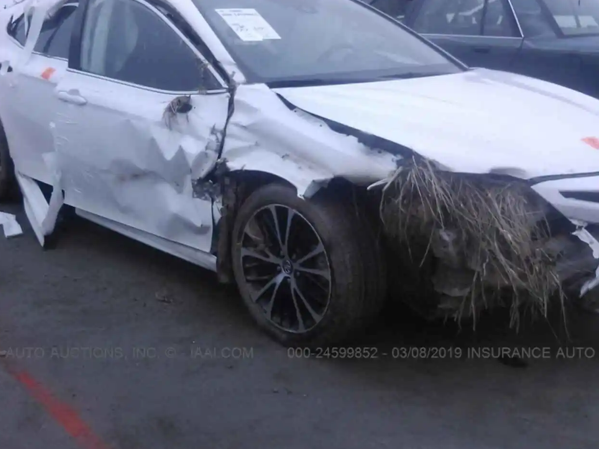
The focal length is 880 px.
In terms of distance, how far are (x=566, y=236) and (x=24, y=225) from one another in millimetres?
3802

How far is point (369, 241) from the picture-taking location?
381 cm

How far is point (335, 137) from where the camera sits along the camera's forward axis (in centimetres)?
373

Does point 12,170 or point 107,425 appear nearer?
point 107,425

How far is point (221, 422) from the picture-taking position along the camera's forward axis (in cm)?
355

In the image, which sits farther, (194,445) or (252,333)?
(252,333)

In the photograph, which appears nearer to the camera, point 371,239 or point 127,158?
point 371,239

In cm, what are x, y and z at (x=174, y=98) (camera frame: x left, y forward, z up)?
(62, 435, 62)

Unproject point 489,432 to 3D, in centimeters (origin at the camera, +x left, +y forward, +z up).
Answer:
(-74, 349, -81)

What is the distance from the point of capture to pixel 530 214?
3.48 meters

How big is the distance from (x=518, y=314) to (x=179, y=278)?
2050mm

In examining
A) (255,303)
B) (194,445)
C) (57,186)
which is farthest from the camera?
(57,186)

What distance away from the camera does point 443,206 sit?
11.4 ft

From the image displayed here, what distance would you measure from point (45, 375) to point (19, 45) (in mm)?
2773

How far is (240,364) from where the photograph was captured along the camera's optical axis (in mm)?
4020

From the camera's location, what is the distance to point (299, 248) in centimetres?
396

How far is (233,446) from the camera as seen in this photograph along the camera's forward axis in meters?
3.38

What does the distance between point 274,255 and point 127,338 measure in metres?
0.85

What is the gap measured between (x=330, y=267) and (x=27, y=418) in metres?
1.39

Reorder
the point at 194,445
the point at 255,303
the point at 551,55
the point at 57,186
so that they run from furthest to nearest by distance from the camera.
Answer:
the point at 551,55 > the point at 57,186 > the point at 255,303 > the point at 194,445

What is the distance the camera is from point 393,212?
3568 mm

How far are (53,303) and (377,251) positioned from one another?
190 cm

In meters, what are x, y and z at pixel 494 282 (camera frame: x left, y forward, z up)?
(-0.77, 3.50, -0.23)
